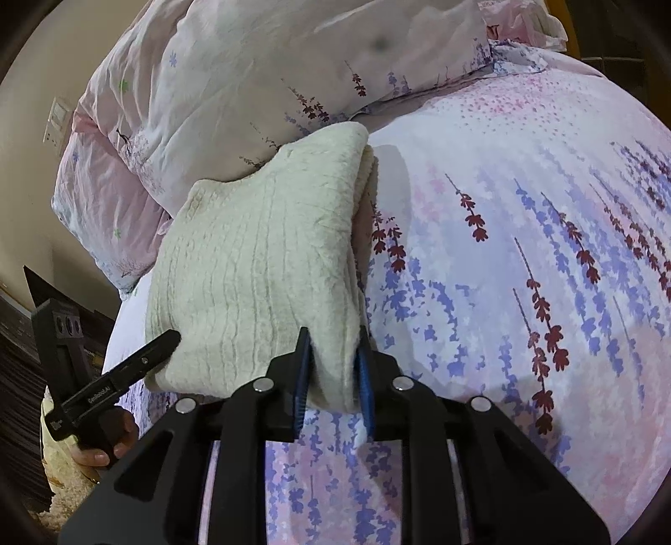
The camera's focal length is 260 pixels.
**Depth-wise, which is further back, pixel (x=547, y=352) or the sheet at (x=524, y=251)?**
the sheet at (x=524, y=251)

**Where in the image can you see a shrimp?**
no shrimp in view

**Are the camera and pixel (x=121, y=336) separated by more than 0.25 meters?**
yep

